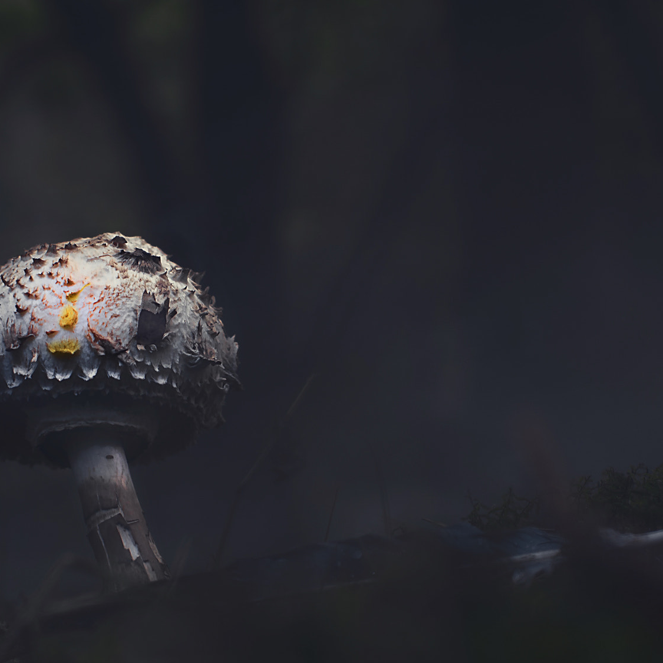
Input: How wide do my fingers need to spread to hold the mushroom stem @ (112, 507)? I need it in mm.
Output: 18mm
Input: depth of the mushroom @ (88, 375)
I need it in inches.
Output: 8in
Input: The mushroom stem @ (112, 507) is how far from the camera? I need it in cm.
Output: 22cm
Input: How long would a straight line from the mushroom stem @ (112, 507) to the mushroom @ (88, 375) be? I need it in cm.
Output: 5cm
